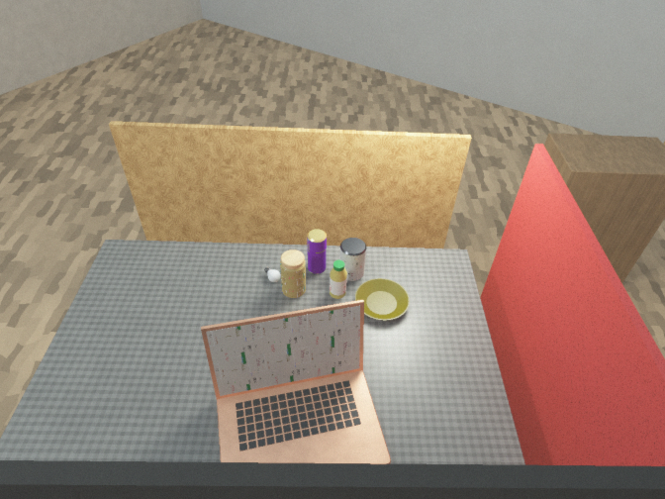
How far off is the laptop near <295, 388> from whoever took this picture in m? No need to be exact.
=> 1.1 metres.
Camera-to-jar near <293, 273> range in m? No need to be exact.
=> 1.3 metres.
Where along the depth axis is the bottle near <337, 280>, counting from the camera in m? No need to be exact.
=> 1.3 metres.
Say the depth of the can near <353, 257>. Answer in m. No need to be exact.
=> 1.3 metres.
What distance separates the point at <372, 367> from the camera in m? No need to be exact.
=> 1.2 metres.
